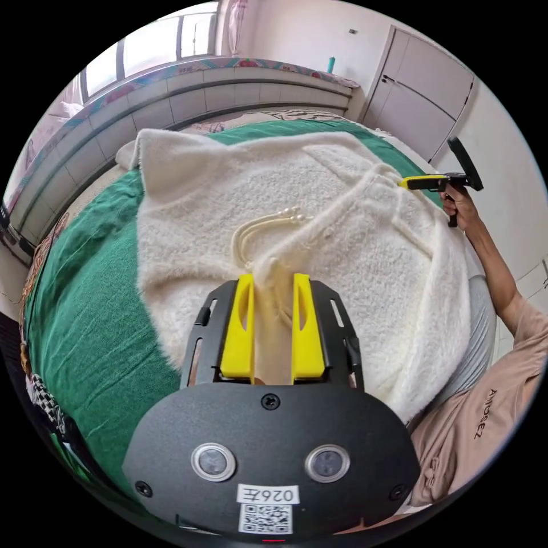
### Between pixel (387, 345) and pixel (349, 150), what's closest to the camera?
pixel (387, 345)

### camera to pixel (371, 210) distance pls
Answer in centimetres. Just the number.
26.6

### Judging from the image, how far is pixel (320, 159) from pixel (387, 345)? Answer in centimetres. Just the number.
40.5

